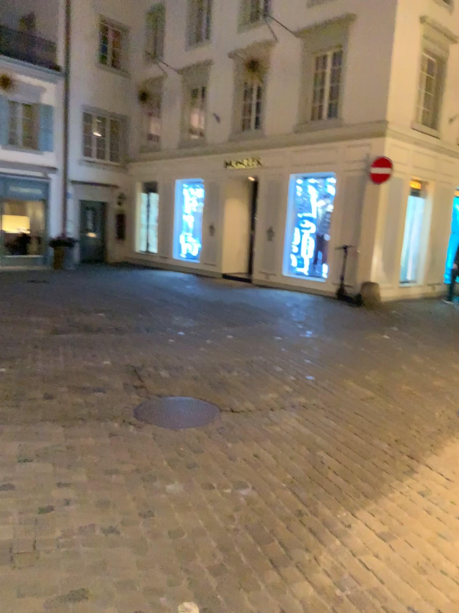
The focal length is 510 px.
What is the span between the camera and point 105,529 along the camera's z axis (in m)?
2.53

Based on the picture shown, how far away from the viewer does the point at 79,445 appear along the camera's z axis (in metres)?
3.51

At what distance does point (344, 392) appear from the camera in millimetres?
4930

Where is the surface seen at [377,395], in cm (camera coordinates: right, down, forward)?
(142, 90, 487)

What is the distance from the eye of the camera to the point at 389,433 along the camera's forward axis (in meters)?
3.97

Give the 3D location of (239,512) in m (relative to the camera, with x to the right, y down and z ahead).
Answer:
(0.06, 1.14, 2.74)

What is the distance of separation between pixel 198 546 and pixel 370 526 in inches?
36.0

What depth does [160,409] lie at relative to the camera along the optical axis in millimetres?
4336

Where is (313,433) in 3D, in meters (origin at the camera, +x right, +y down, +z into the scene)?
(0.65, 1.03, 3.94)

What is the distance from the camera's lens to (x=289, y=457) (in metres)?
3.50

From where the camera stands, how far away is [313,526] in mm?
2646

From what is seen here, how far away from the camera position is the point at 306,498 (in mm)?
2939

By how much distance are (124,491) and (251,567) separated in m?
0.93

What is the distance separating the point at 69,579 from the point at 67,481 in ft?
2.88

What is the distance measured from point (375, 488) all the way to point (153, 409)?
6.46 ft

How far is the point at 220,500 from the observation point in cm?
286
